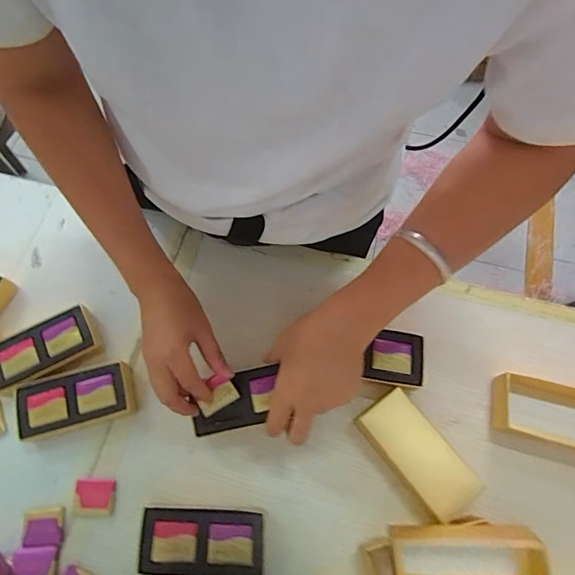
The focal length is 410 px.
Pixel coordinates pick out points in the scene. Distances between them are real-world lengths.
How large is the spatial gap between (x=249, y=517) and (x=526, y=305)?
1.267ft

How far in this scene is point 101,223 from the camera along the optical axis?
0.34 metres

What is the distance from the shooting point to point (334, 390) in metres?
0.35

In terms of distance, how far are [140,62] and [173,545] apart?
38.7cm

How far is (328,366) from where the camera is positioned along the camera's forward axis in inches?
13.74

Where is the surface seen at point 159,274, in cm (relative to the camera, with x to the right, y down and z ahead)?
(-11.8, -1.2, 36.0)

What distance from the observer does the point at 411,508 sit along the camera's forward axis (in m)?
0.41

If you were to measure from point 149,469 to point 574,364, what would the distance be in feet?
1.53

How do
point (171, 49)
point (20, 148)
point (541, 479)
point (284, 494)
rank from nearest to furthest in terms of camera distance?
point (171, 49), point (284, 494), point (541, 479), point (20, 148)

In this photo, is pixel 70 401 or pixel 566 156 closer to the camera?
pixel 566 156

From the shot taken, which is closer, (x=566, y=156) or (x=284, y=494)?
(x=566, y=156)

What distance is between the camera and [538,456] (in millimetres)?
471

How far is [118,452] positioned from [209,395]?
0.13 m

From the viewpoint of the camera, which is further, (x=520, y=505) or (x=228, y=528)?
(x=520, y=505)

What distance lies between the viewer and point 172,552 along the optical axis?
1.185ft

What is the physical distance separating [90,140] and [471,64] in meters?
0.29

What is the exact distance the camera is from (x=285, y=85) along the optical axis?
22.4 cm

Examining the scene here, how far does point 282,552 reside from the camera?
1.282 feet

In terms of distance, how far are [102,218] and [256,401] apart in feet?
0.74

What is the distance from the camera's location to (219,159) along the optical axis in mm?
281

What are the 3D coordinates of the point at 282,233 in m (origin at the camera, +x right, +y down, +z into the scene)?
(-0.008, -0.054, 0.405)

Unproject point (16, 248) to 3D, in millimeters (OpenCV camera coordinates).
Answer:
(-349, -50, 487)

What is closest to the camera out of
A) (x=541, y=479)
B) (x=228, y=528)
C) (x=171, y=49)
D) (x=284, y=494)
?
(x=171, y=49)
